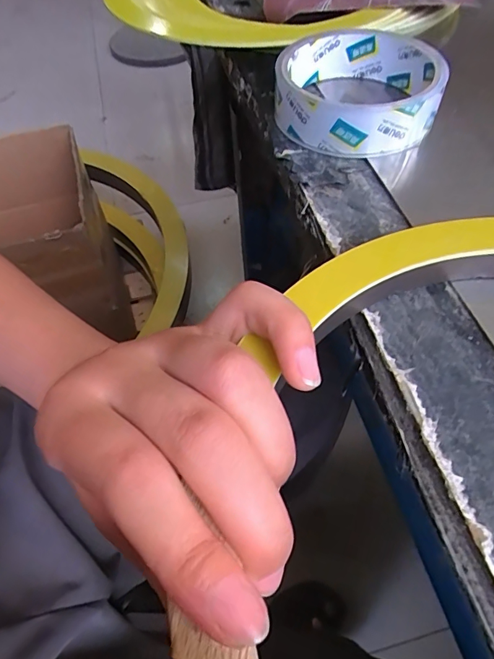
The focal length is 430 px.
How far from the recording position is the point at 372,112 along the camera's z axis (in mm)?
211

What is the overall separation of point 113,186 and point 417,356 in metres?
1.072

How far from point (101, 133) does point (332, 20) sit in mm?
1627

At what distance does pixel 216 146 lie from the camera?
0.638 meters

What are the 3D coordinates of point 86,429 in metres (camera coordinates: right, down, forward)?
(-0.044, 0.027, 0.118)

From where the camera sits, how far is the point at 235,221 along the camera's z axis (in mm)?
1301

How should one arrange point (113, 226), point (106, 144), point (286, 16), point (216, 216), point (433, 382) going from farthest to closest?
1. point (106, 144)
2. point (216, 216)
3. point (113, 226)
4. point (286, 16)
5. point (433, 382)

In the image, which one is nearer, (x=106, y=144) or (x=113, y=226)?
(x=113, y=226)

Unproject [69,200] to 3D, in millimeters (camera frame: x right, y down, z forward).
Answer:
(-371, -270, 905)

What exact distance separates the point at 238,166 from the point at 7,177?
66.0 centimetres

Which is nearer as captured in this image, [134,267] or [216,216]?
[134,267]

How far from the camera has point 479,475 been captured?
0.135 metres

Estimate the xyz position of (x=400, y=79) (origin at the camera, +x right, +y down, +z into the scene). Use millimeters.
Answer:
(91, -149, 260)

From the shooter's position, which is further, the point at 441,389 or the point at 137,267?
the point at 137,267

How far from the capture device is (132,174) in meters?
1.059

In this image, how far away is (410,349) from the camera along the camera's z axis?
162mm

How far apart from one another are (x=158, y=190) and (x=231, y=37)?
818 millimetres

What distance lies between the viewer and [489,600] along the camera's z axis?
0.121 metres

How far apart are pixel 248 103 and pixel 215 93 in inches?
13.50

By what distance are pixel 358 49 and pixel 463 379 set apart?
214mm

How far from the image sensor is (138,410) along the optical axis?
0.116 metres

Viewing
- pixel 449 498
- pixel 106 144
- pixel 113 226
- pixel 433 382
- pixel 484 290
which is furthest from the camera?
pixel 106 144

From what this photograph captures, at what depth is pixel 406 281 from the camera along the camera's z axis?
0.561 feet
